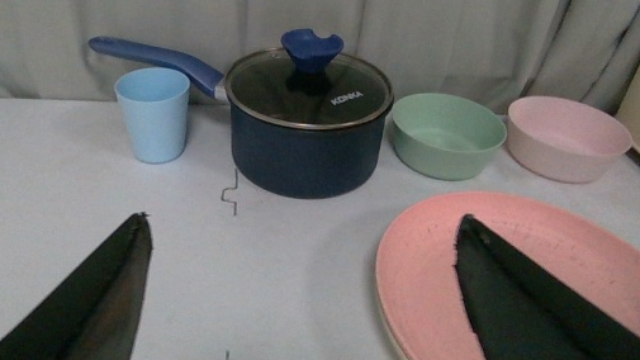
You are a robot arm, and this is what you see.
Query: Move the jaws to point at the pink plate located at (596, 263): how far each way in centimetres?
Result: 28.2 cm to the right, 24.7 cm down.
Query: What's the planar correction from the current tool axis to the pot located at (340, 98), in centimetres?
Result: 8.2 cm to the right, 16.0 cm down.
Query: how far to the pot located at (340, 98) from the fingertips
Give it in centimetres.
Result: Approximately 39.0 cm.
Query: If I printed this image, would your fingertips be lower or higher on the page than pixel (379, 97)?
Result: Lower.
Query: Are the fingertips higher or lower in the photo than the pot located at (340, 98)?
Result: Lower.
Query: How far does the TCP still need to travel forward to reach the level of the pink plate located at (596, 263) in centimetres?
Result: Approximately 21.9 cm.
